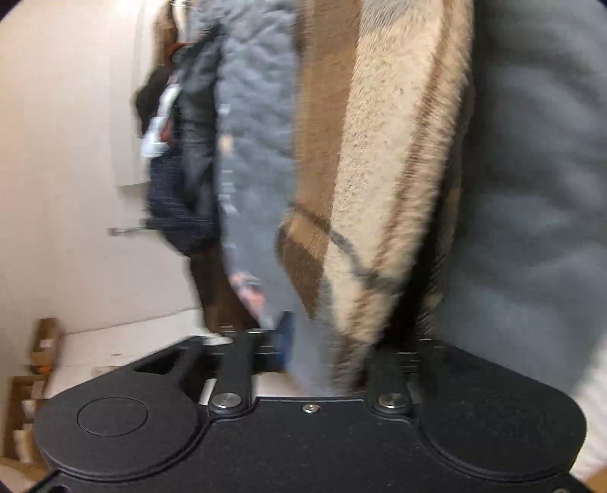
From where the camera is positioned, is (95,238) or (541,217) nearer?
(541,217)

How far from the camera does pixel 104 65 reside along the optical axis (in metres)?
1.093

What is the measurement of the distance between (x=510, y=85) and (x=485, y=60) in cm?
1.4

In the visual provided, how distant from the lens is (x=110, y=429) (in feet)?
0.135

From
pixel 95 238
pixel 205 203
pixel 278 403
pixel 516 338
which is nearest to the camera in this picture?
pixel 278 403

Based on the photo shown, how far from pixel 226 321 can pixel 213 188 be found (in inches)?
24.42

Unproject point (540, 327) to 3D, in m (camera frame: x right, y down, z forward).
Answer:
(0.092, 0.030, 0.082)

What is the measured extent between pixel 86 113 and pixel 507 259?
6.721ft

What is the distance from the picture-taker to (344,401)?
62 millimetres

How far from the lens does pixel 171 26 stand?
97.5 cm

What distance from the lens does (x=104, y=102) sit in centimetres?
123.6

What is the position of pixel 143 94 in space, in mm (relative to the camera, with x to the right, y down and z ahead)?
(-870, -813, 1121)

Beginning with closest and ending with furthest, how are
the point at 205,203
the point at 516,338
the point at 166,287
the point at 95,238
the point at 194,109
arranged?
the point at 516,338 < the point at 194,109 < the point at 205,203 < the point at 95,238 < the point at 166,287

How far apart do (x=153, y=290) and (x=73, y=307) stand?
77.0 cm

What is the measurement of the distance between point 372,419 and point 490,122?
0.107 metres

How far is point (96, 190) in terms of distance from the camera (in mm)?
1483

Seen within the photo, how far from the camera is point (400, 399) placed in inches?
2.36

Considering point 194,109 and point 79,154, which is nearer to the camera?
point 194,109

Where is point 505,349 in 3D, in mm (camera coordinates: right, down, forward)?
(85, 43, 98)

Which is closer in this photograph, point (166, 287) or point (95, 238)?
point (95, 238)

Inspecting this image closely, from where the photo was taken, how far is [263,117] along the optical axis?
0.969 feet

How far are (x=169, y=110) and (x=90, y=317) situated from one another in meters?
2.153

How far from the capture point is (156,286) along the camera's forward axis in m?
2.022
